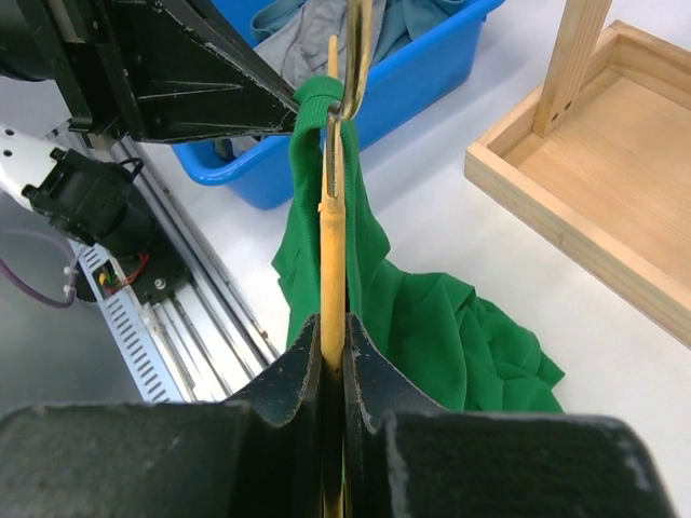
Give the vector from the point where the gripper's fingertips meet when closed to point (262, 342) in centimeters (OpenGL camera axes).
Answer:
(-8.7, -6.8, -31.5)

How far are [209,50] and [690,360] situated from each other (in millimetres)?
447

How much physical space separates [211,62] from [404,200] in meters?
0.332

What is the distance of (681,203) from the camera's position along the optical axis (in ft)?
1.379

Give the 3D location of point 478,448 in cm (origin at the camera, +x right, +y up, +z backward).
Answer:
(1.0, -1.4, -3.2)

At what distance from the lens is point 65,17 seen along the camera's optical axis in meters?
0.164

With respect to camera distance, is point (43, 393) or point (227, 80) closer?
point (227, 80)

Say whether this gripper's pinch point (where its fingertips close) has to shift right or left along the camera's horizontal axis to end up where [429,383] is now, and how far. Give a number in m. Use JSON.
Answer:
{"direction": "right", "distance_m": 0.075}

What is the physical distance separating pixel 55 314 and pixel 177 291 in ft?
0.574

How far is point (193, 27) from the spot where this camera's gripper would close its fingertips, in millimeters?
140

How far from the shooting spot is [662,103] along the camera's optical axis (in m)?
0.467

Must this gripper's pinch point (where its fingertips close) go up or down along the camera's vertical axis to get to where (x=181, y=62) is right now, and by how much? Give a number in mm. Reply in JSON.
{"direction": "up", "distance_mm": 112}

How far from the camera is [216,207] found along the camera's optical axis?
0.553 m

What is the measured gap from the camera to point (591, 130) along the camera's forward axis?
47.4 cm

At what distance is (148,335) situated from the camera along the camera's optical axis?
0.496m

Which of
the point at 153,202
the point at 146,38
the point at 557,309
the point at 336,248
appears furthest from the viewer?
the point at 153,202

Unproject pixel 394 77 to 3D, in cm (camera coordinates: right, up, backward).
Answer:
(5.1, 19.3, -43.9)

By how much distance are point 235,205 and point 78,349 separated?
0.260 meters

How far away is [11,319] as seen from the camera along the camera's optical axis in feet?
1.811

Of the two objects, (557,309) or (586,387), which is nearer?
(586,387)

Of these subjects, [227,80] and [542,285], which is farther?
[542,285]

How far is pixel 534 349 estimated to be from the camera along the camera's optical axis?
37.9 centimetres

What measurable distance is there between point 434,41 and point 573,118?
196mm

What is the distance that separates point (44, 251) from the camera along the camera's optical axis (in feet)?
1.927

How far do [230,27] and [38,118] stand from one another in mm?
641

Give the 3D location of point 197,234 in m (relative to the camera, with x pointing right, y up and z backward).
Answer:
(-0.191, 0.036, -0.543)

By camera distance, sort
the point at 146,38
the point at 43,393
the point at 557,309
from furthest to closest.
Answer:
the point at 43,393 → the point at 557,309 → the point at 146,38
